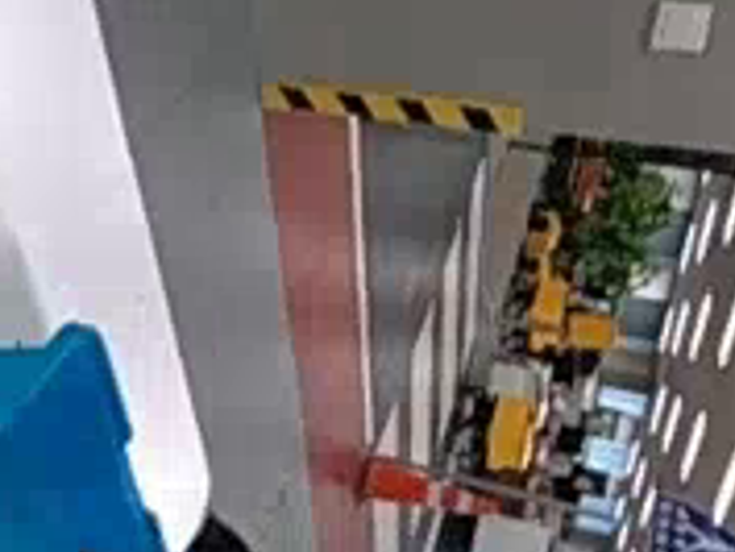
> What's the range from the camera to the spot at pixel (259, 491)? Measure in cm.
358.9 cm
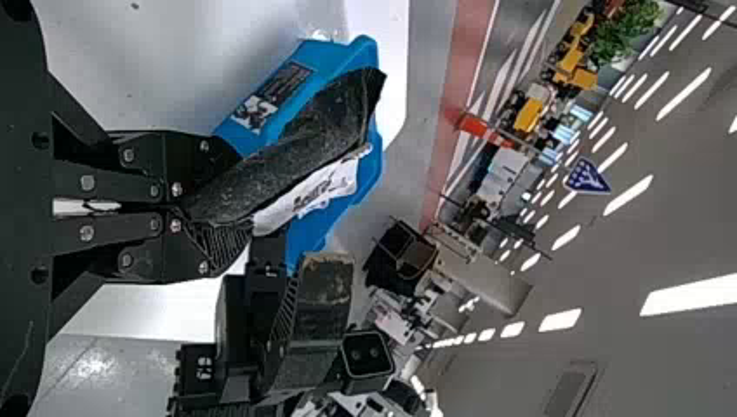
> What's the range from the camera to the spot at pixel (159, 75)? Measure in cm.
29.5 cm
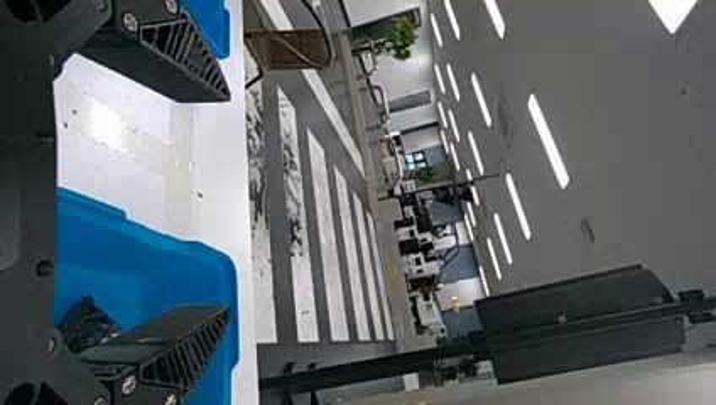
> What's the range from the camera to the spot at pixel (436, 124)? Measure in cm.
688.7 cm
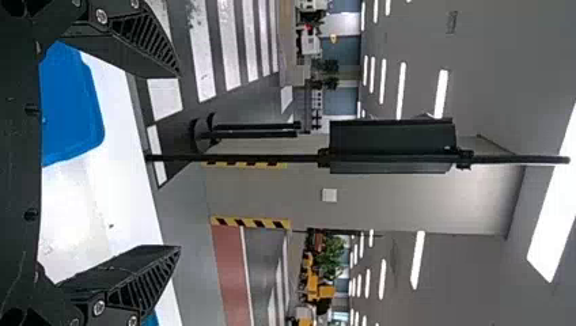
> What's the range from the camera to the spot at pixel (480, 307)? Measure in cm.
302.5 cm
